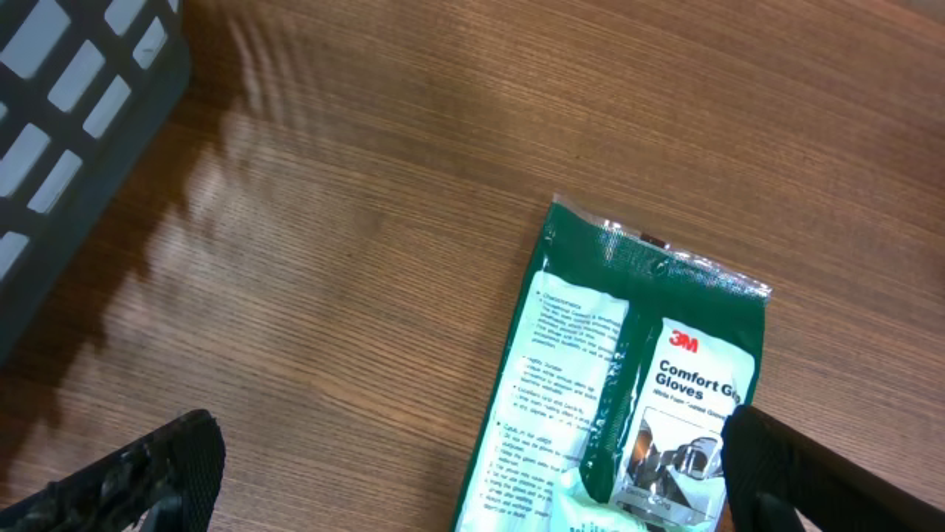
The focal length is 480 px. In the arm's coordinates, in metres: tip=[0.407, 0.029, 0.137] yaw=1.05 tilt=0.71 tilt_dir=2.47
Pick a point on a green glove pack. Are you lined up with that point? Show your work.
Green glove pack: at (631, 367)
Going straight down, the gripper lands at: (431, 405)
Gap right in the picture ≈ 0.098 m
Gap up in the picture ≈ 0.020 m
Picture right, in the arm's axes = (cos(yaw), sin(yaw)) = (cos(1.05), sin(1.05)) = (0.498, 0.867)
Picture up, in the arm's axes = (-sin(yaw), cos(yaw)) = (-0.867, 0.498)
Move = gap right * picture right + gap up * picture up = 0.098 * (0.498, 0.867) + 0.020 * (-0.867, 0.498) = (0.031, 0.095) m
New position = tip + move = (0.407, 0.029) + (0.031, 0.095) = (0.438, 0.124) m
Distance to move = sqrt(0.031^2 + 0.095^2) = 0.100 m
Lined up (within 0.02 m)? 0.100 >= 0.02, so no
